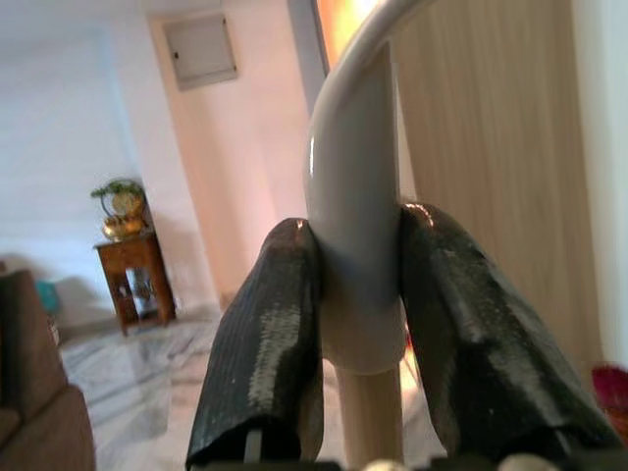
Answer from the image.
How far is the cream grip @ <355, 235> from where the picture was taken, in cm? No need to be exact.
That's 8 centimeters.
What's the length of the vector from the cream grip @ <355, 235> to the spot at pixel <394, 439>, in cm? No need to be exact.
It comes to 7 centimeters.
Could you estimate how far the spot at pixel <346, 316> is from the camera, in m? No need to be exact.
It's 0.09 meters away.
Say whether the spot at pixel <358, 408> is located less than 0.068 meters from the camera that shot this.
No
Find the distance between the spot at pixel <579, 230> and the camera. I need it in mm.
That's 1053 millimeters.
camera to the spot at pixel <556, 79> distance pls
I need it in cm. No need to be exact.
Roughly 100 centimeters.
